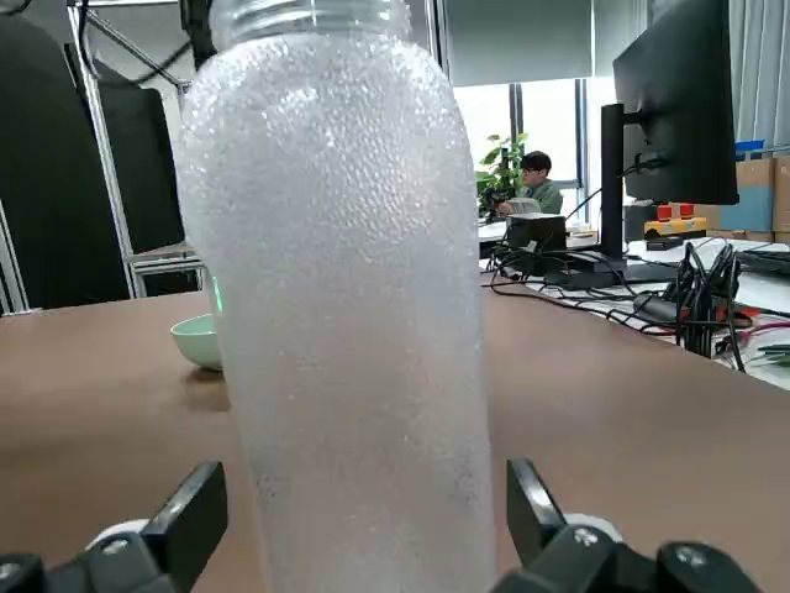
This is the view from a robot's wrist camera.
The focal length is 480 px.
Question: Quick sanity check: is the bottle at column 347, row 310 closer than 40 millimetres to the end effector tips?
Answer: No

